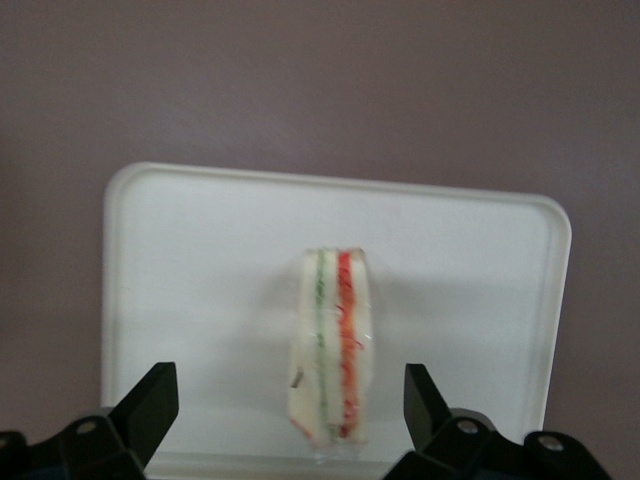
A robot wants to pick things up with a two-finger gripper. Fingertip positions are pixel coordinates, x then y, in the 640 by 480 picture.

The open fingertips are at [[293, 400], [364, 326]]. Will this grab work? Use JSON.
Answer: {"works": false, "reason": "too_narrow"}

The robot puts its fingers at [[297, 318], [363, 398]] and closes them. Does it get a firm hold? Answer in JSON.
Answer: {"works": false, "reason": "too_narrow"}

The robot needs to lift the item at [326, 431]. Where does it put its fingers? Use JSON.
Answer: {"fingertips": [[277, 359], [383, 358]]}

